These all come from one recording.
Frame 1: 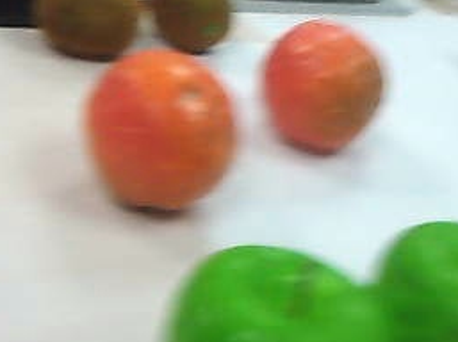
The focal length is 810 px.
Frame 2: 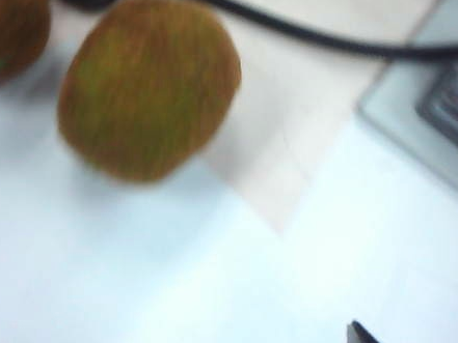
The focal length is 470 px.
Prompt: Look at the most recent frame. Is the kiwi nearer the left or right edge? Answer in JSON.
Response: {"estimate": "left"}

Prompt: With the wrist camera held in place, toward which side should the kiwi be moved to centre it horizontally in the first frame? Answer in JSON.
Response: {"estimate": "right"}

